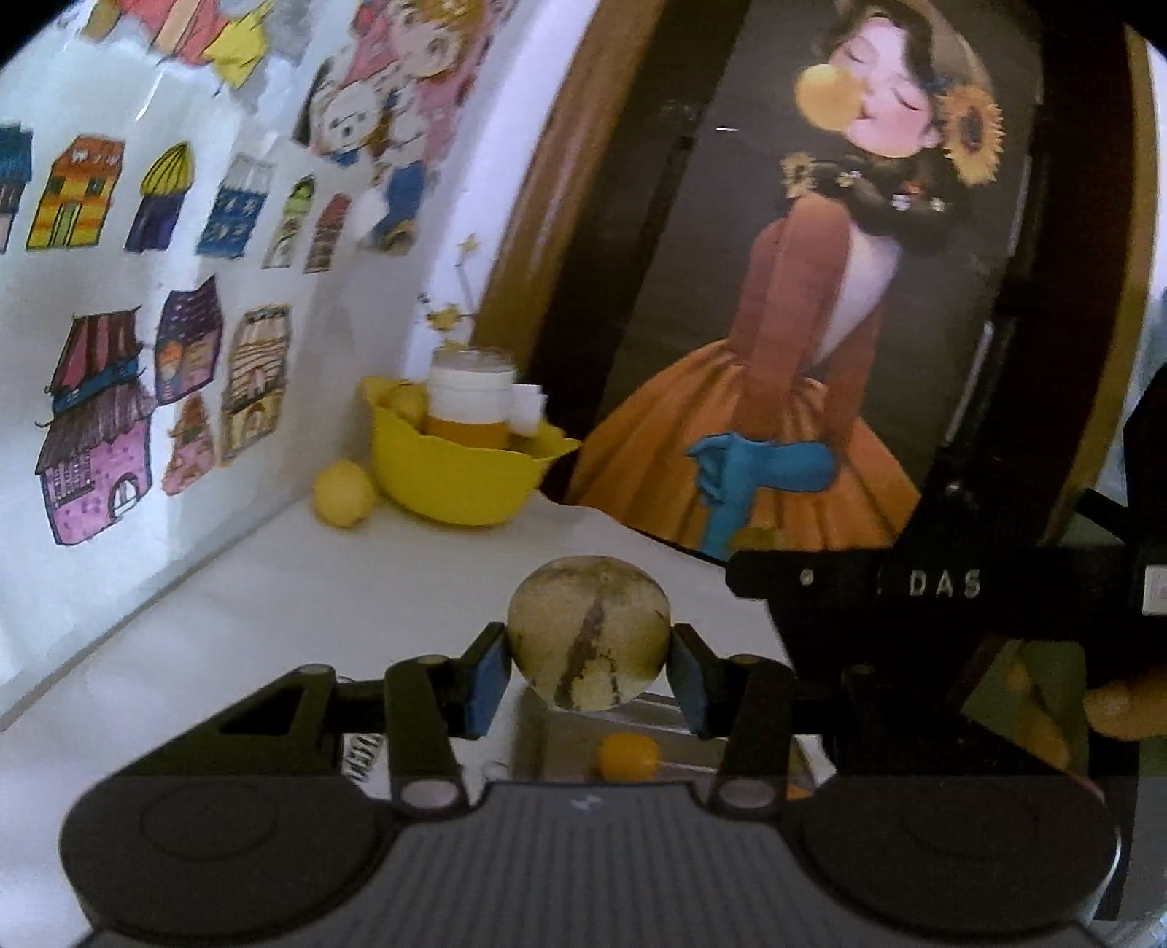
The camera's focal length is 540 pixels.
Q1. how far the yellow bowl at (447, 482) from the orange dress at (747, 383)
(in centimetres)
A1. 54 centimetres

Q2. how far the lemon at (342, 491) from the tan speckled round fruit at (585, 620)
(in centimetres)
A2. 35 centimetres

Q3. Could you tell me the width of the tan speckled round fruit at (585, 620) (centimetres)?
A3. 5 centimetres

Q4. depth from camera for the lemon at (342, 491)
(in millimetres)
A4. 418 millimetres

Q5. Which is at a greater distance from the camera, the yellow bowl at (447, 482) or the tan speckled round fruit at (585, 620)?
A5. the yellow bowl

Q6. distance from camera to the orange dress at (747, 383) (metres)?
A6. 0.81 metres

